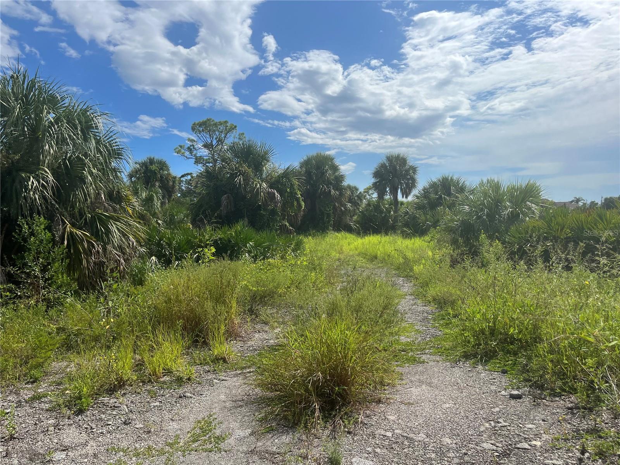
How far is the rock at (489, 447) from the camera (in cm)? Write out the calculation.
Opposite edges: (480, 444), (501, 450)
Real span ~ 14.2 cm
Span in pixels = sqrt((501 - 480)**2 + (450 - 444)**2) = 22 px
Focal length ~ 350 px
Distance from the camera = focal length * real span / span in pixels = 350 * 14.2 / 22 = 225.9 cm
